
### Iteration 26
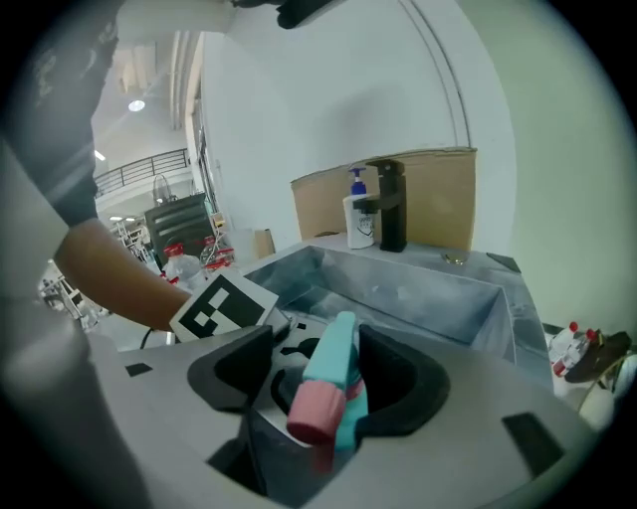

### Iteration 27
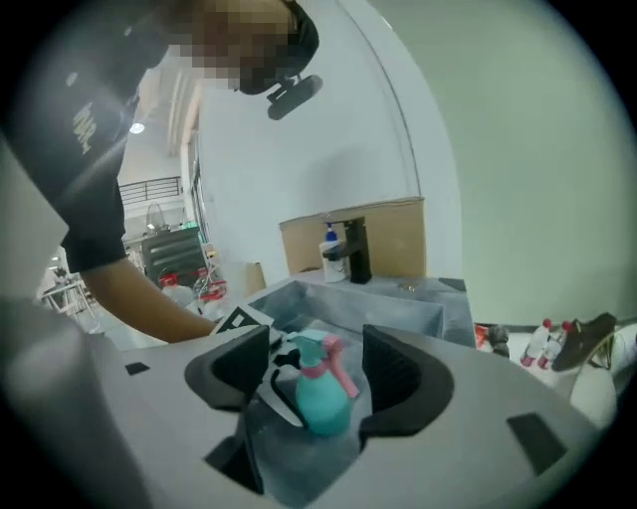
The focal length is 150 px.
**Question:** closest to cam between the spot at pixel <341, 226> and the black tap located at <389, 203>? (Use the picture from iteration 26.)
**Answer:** the black tap located at <389, 203>

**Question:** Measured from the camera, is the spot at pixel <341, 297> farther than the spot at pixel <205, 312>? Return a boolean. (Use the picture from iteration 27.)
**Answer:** false

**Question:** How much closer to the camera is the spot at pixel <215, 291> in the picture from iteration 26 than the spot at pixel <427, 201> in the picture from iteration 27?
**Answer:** 20.1 centimeters

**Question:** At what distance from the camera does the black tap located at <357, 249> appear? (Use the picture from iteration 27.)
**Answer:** roughly 35.0 centimeters

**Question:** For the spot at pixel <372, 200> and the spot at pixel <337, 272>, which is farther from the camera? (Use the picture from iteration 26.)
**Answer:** the spot at pixel <337, 272>

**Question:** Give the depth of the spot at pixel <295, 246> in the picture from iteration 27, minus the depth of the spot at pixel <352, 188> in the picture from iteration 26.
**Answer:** 37.6 centimeters

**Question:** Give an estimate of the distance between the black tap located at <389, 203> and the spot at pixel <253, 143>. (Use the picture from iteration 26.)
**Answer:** roughly 94.6 centimeters

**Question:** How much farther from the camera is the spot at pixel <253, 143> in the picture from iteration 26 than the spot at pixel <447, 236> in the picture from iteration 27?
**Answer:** 46.4 centimeters

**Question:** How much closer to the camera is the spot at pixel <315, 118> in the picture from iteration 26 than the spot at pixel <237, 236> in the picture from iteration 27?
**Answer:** 68.9 centimeters

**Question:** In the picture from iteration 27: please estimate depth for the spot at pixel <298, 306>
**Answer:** roughly 50.3 centimeters

